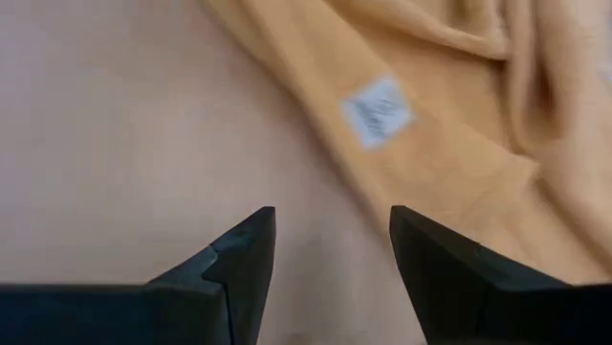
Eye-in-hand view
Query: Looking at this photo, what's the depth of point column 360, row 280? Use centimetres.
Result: The camera is 13.6 cm from point column 360, row 280.
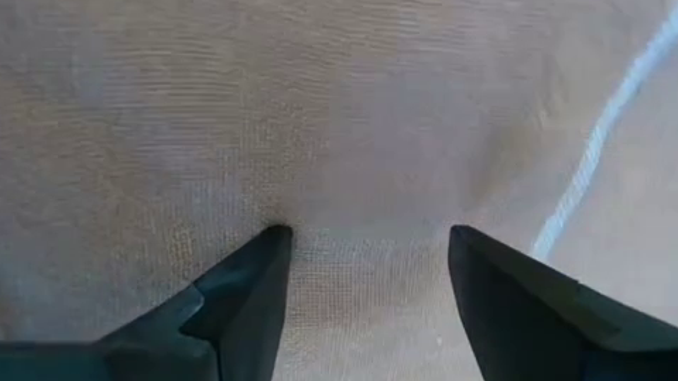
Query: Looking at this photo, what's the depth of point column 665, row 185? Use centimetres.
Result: The camera is 14.6 cm from point column 665, row 185.
